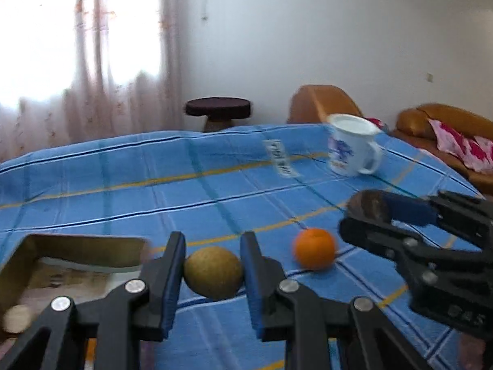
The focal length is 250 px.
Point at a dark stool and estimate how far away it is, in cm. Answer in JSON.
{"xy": [217, 108], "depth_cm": 200.1}
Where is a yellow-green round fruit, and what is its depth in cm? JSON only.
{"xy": [213, 273], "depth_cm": 9.8}
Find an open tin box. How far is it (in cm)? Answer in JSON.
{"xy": [57, 256], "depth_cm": 22.3}
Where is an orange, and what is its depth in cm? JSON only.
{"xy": [315, 249], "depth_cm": 21.6}
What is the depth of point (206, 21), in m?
2.19
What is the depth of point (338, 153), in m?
0.41
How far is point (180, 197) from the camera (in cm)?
36.0
